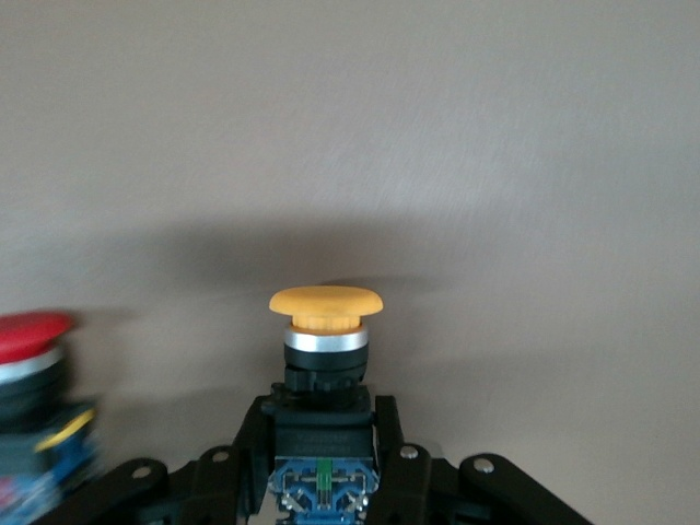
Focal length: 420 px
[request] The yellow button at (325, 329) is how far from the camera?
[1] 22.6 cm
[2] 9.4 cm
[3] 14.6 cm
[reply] [3]
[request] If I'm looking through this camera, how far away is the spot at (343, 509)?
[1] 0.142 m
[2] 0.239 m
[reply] [1]
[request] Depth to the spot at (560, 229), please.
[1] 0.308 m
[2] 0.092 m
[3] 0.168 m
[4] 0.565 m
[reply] [3]
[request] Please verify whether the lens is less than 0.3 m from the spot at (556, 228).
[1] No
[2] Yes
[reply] [2]
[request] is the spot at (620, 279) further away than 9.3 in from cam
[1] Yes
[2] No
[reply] [2]
